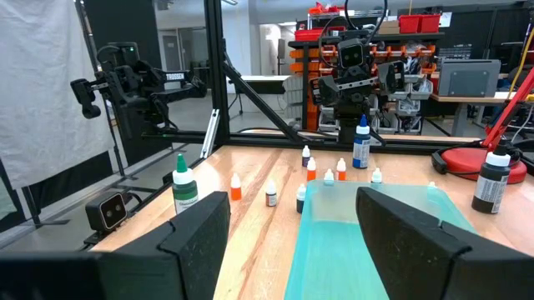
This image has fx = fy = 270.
The white cap at x=377, y=175: how far in front of the fingers, along the direction the hand points? Give it in m. Number only.
0.353

left or right for the small dark bottle at x=492, y=182
right

I need the approach-axis distance from the fingertips to the small orange bottle at x=236, y=182. Give it in m. Number only.
0.340

Where is the white cap at x=377, y=175 left-right relative to the gripper fingers, and how far? Give it in m.
0.192 to the right

